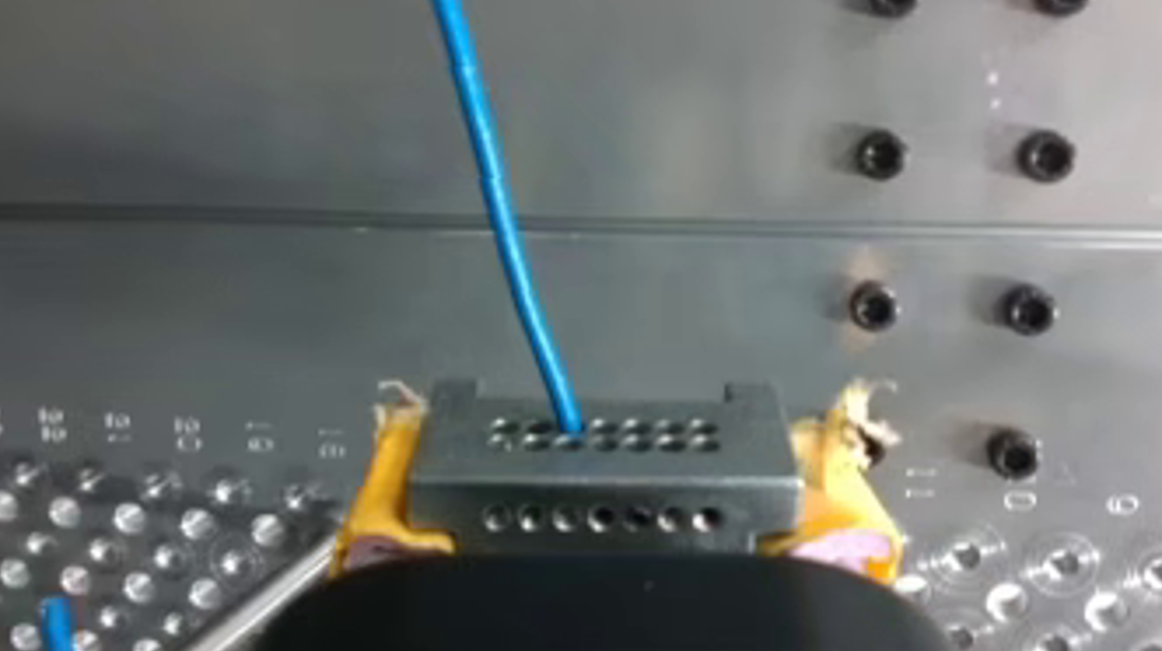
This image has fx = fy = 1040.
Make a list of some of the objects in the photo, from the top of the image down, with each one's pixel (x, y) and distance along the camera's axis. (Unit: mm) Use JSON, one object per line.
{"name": "black bolt", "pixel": [1044, 155], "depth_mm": 204}
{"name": "black bolt", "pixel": [880, 155], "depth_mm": 211}
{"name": "black bolt", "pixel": [873, 306], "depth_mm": 220}
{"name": "black bolt", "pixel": [1027, 309], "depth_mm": 212}
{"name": "black bolt", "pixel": [1013, 453], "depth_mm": 219}

